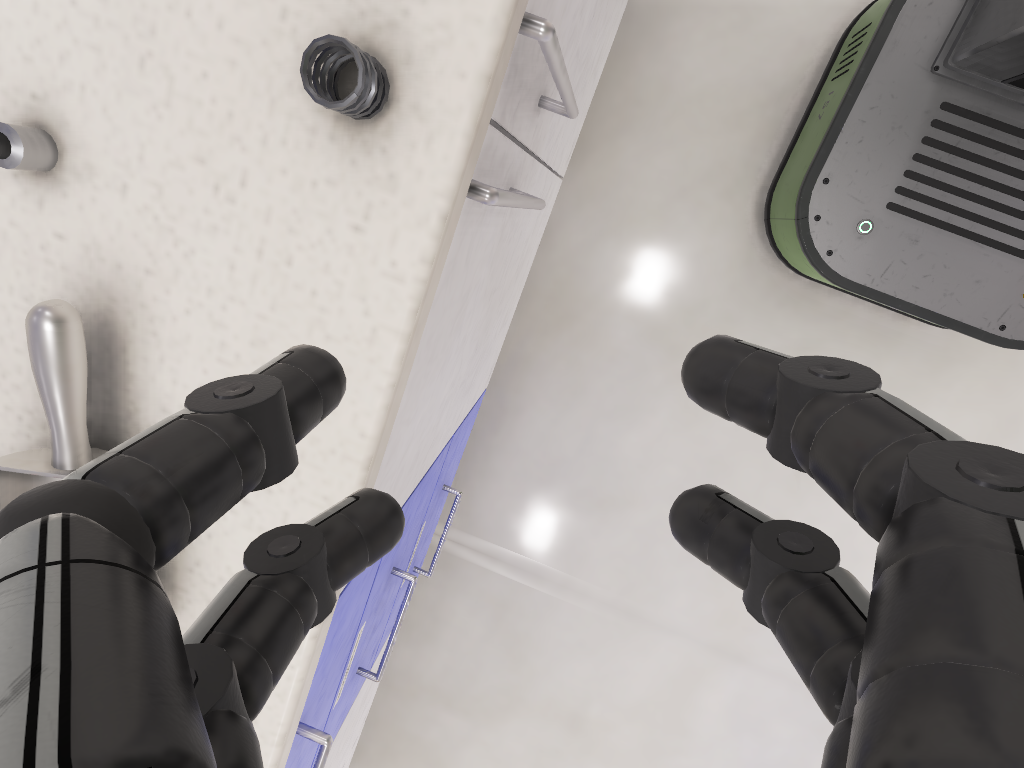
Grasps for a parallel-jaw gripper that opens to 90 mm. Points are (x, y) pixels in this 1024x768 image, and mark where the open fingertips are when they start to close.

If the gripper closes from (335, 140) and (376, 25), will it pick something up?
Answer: Yes

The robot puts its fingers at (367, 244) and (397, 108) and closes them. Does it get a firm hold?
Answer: No

